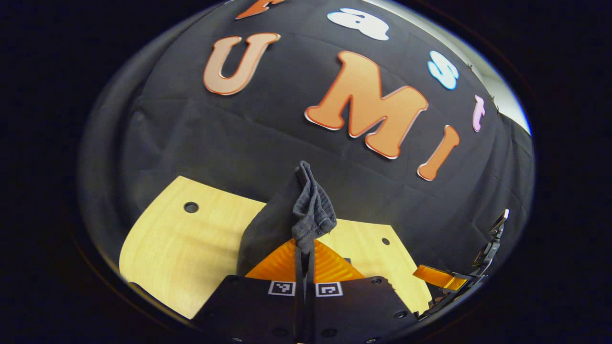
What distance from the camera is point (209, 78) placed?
355 mm

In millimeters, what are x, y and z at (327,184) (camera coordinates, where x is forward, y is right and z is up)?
(551, 84, -37)

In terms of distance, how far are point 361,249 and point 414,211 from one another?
38.2 cm

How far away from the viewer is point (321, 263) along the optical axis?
0.303ft

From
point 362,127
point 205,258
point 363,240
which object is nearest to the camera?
point 205,258

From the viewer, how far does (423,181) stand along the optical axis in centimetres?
53.2

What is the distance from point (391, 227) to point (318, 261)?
84.0 cm

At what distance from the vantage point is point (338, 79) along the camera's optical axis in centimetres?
34.7

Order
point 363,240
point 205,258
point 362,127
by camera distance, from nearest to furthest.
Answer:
1. point 205,258
2. point 362,127
3. point 363,240

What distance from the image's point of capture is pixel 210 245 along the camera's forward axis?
13.46 inches

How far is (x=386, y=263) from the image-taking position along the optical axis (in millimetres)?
484

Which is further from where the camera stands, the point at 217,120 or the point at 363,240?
the point at 363,240

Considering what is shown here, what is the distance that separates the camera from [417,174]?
512 mm

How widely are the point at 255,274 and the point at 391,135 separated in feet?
1.725

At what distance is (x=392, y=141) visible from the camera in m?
0.441

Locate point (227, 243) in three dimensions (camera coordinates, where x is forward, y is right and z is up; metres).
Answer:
(0.379, -0.235, -0.233)

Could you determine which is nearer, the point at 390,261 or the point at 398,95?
the point at 398,95

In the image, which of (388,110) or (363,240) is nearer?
(388,110)

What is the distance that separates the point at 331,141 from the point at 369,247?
529mm

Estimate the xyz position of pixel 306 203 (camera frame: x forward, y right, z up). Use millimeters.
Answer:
(140, 1, -29)

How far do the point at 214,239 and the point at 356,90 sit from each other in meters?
0.655

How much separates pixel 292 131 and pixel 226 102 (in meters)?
0.260

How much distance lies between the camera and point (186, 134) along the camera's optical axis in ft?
1.521
